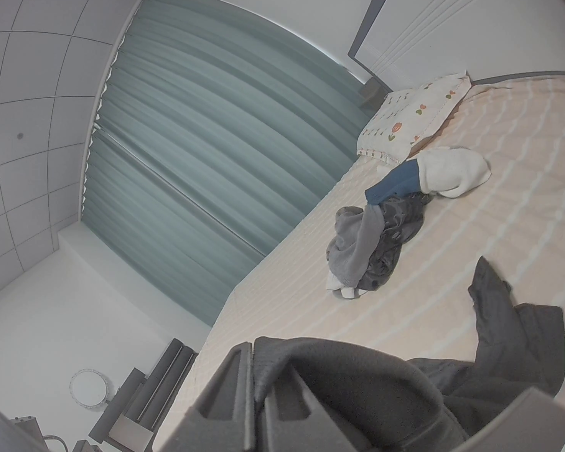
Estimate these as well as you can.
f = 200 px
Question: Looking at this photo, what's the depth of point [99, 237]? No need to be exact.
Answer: about 2.29 m

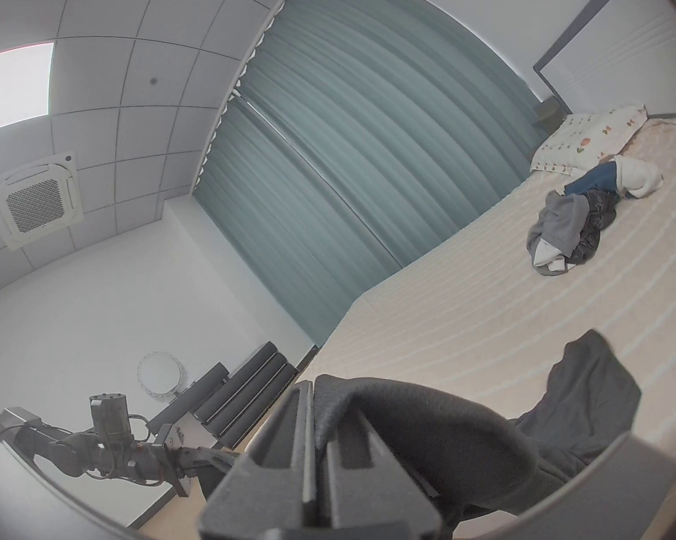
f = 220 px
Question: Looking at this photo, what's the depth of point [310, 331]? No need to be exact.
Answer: about 2.94 m

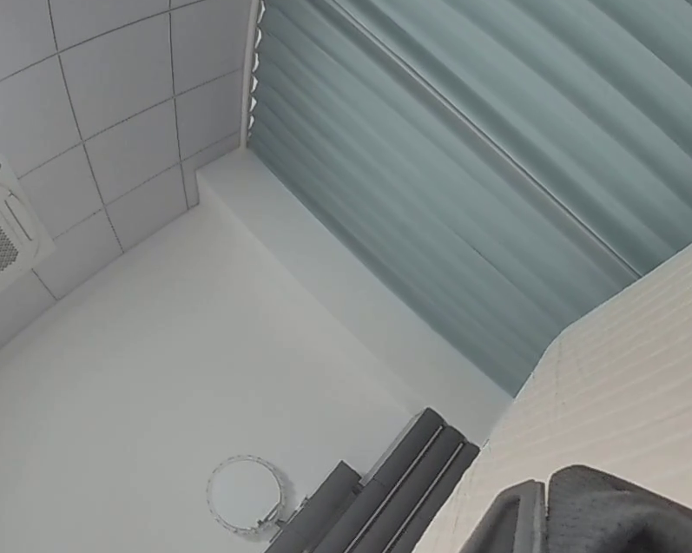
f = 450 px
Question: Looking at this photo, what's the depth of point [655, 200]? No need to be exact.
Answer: about 1.45 m

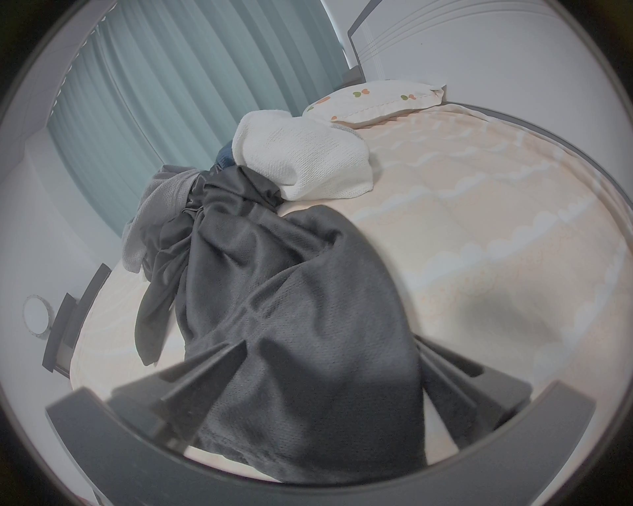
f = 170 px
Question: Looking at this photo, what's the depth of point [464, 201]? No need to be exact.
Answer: about 0.11 m

